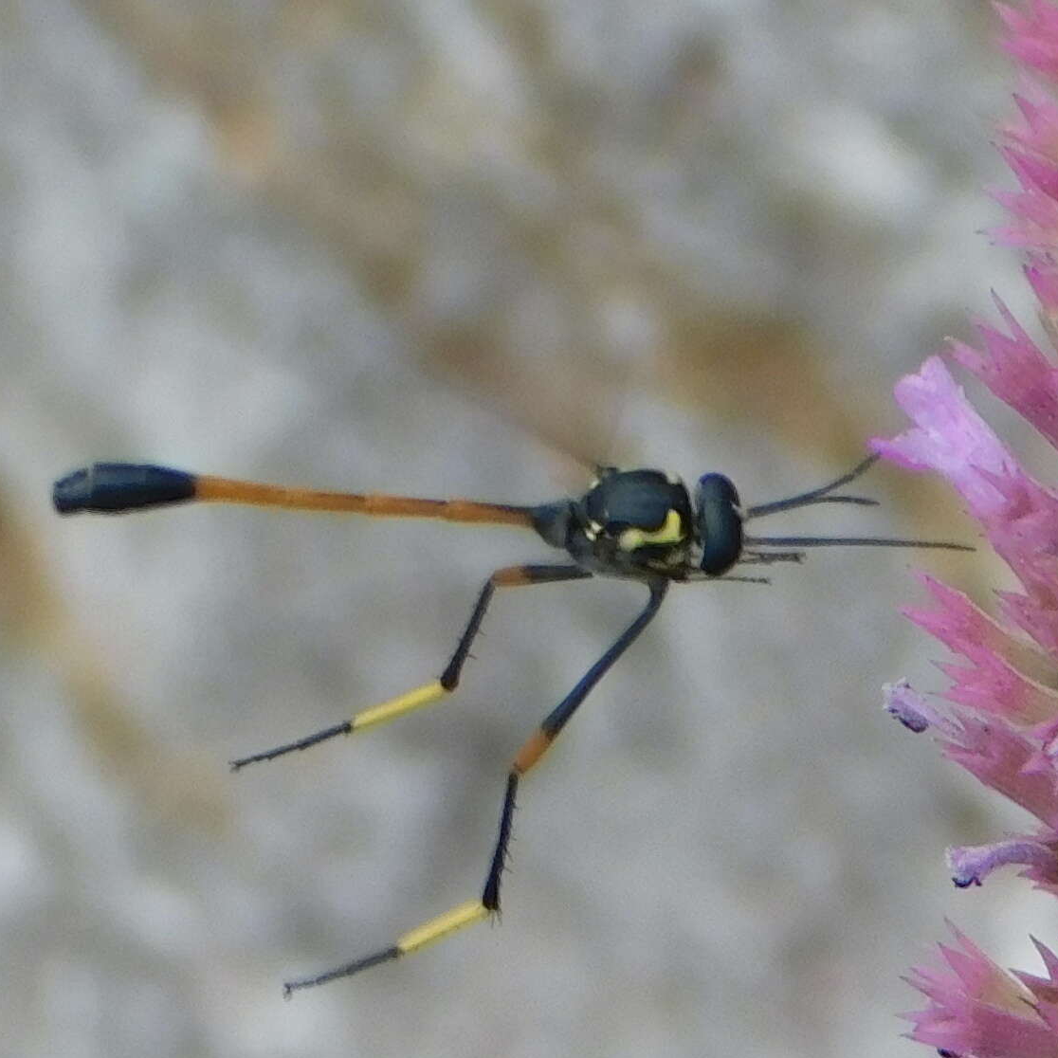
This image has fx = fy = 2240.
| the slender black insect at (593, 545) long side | 2.6cm |
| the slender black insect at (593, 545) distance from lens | 6.5cm |
